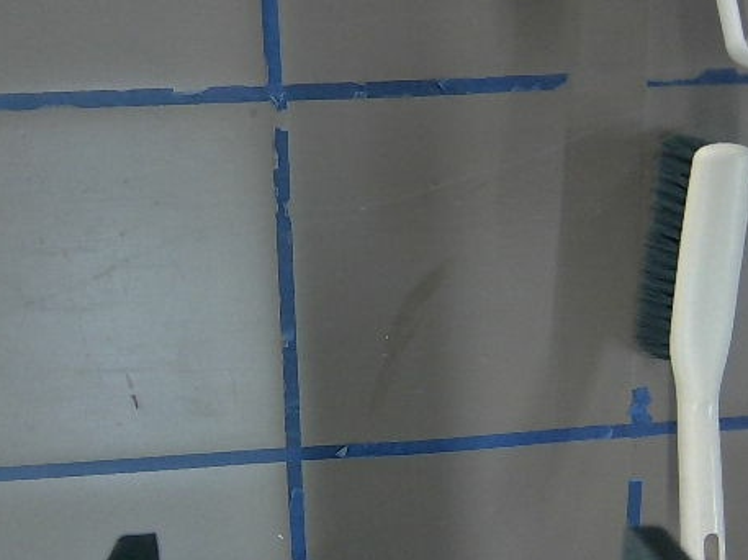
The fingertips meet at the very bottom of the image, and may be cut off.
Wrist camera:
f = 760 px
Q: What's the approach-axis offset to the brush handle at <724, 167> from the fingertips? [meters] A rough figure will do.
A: 0.30
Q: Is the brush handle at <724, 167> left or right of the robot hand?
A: right
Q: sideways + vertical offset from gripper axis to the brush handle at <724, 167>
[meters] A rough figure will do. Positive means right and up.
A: 0.22, 0.09
